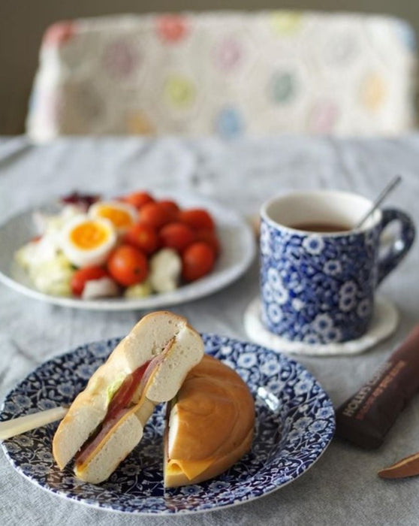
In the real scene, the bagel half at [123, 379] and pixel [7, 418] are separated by eight centimetres, point to point.
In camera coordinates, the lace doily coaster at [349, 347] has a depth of eighty-one centimetres.
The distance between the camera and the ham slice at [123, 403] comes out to sixty-seven centimetres.
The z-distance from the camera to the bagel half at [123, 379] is sixty-seven centimetres.
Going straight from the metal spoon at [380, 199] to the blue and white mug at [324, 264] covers seven centimetres.
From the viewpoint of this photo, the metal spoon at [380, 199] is eighty-two centimetres away.
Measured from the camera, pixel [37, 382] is seventy-three centimetres away.
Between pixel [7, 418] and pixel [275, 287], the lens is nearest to pixel [7, 418].
